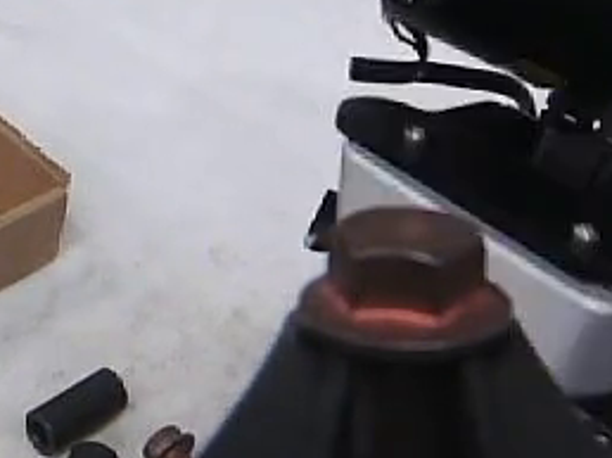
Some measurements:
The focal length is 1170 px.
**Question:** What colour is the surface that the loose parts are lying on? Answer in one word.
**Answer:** White

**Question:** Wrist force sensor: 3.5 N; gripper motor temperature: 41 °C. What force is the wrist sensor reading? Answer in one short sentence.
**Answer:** The wrist force sensor reads 3.5 N.

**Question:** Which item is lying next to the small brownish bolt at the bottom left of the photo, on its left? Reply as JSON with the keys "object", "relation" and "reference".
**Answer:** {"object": "black round part", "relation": "next to", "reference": "small brownish bolt"}

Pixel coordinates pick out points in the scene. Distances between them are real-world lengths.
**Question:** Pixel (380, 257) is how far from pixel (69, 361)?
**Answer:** About 0.393 meters

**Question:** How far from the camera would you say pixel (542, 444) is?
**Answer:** About 0.092 meters

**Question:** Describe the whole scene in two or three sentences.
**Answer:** A reddish-brown flanged hex bolt sits at the tip of a dark tapered shape in the foreground. On the pale surface behind it are a black cylinder, a smaller brownish bolt and part of another black item. A brown cardboard box is partly visible at the left, and a black and silver-white piece of equipment is at the right.

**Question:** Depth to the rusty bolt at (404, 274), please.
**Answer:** About 0.099 meters

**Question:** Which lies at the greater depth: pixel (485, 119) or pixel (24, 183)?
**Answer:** Pixel (24, 183)

